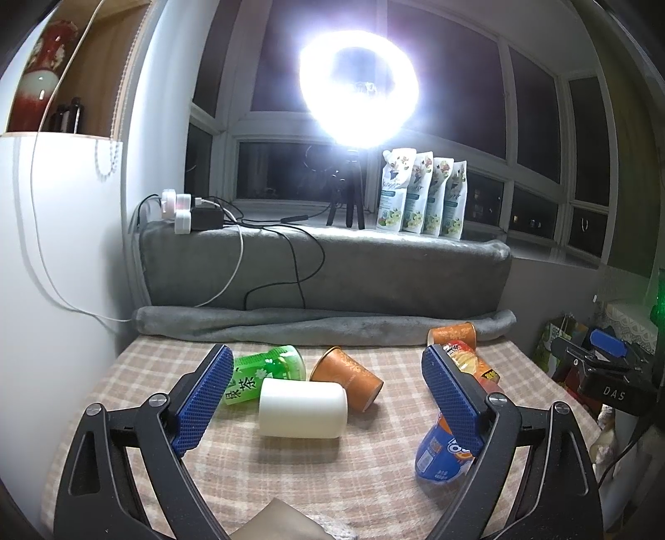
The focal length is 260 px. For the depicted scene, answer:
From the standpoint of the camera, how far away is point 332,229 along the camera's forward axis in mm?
489

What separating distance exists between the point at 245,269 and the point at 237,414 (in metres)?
0.26

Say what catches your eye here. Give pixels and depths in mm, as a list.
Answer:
- orange paper cup [347, 379]: 308 mm
- green tea cup [260, 372]: 305 mm
- checked cloth [374, 478]: 213 mm

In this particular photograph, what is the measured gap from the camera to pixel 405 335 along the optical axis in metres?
0.47

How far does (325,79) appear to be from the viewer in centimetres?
43.4

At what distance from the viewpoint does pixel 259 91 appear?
3.128 ft

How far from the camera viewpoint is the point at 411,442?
0.26m

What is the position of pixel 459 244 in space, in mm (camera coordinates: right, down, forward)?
(283, -68, 496)

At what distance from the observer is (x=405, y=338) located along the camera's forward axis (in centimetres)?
46.7

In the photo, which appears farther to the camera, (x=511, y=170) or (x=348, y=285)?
(x=511, y=170)

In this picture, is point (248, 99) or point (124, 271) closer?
point (124, 271)

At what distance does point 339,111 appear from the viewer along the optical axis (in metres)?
0.46

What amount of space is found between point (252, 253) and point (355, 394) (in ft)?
0.96

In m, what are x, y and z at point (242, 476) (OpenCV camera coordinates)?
(-0.090, 0.213, 0.200)

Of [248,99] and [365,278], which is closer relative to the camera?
[365,278]

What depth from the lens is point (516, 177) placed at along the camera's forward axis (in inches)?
46.28

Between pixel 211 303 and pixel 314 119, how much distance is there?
38.19 inches

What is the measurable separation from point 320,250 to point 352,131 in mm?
271
